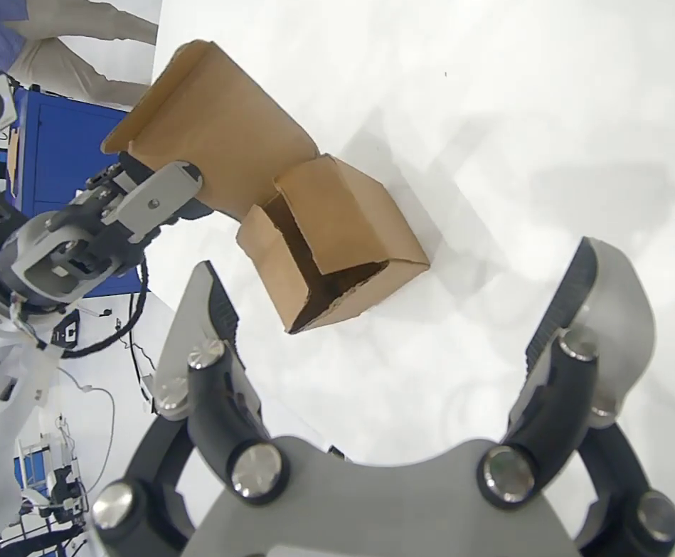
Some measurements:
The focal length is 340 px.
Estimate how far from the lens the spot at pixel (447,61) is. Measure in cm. 22.4 centimetres
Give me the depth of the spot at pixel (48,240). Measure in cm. 20.0 centimetres
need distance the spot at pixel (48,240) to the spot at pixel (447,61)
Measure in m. 0.280 metres
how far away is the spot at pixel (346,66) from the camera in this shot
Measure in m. 0.289 metres
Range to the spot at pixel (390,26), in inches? 10.0 inches
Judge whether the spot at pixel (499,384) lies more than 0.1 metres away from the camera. yes
